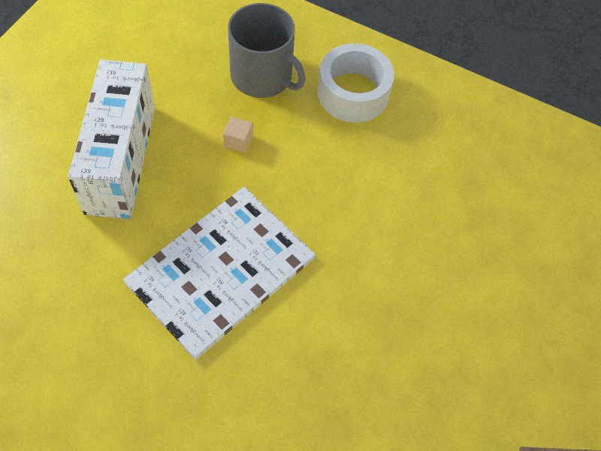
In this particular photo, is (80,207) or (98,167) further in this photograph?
(80,207)

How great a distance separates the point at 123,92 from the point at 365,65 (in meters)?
0.353

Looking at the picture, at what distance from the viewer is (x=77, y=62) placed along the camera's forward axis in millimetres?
1064

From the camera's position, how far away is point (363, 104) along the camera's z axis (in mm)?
1004

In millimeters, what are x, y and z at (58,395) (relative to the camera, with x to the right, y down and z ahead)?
(-278, 195, 833)

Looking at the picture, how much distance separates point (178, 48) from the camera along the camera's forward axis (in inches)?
42.78

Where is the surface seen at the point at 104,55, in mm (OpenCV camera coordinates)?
(-290, -250, 1072)

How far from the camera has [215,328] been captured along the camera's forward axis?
0.869 metres

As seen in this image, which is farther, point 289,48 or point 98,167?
point 289,48

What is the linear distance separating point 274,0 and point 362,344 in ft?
1.886

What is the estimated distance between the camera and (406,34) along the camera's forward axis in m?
2.014

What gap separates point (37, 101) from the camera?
1.027m

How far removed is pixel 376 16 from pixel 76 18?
1122mm

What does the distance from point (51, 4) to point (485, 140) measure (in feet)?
2.250

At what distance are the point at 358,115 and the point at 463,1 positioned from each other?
4.045ft

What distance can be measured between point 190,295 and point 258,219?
0.135 metres

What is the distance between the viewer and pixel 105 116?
906 mm

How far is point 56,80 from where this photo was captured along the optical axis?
3.434 feet

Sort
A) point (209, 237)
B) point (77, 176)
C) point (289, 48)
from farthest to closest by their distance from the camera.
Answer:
point (289, 48) → point (209, 237) → point (77, 176)

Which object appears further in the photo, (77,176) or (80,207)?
(80,207)

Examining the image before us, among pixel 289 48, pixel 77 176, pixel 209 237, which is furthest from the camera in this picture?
pixel 289 48

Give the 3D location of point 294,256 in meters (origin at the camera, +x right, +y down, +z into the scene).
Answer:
(-0.008, 0.039, 0.920)

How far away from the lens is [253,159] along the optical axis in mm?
999
